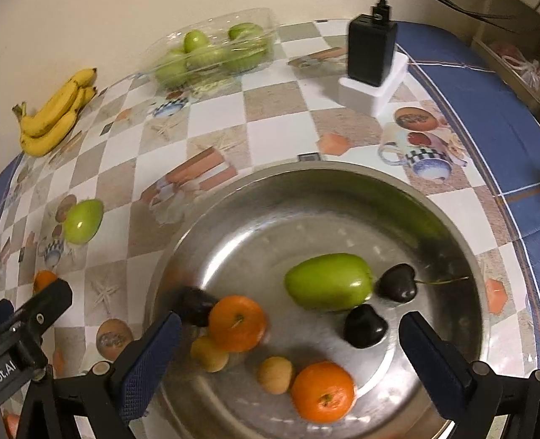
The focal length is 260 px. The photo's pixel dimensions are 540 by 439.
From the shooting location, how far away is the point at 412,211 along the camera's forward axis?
163 millimetres

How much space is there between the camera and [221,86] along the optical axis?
0.297m

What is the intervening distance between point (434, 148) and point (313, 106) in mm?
133

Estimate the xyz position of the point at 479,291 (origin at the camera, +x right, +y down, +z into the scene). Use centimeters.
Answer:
(13.6, 4.5, 12.2)

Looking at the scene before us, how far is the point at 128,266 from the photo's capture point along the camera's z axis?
21.3 cm

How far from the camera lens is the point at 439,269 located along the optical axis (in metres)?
0.152

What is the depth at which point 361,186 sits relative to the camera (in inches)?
7.03

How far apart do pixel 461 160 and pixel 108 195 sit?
38.0 centimetres

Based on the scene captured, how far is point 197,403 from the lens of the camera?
14.2 centimetres

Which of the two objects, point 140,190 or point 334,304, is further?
point 140,190

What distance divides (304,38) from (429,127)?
0.799 feet

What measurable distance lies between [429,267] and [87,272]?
1.045 feet

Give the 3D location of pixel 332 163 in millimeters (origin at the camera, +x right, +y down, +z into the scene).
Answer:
(45, -41, 182)

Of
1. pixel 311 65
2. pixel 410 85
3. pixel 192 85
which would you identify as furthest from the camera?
pixel 192 85

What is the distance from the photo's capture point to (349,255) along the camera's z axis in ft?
0.500

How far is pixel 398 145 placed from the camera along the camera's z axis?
0.218m

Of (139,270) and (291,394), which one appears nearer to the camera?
(291,394)

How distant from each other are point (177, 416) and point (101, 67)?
22.02 inches

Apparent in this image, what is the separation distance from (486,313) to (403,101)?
0.770 ft

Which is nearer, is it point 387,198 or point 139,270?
point 387,198

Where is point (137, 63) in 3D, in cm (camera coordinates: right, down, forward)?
(-25.7, -30.2, 38.1)

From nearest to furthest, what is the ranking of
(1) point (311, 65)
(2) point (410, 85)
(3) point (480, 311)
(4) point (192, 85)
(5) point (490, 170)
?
1. (3) point (480, 311)
2. (5) point (490, 170)
3. (2) point (410, 85)
4. (1) point (311, 65)
5. (4) point (192, 85)

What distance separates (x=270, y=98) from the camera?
0.271 meters
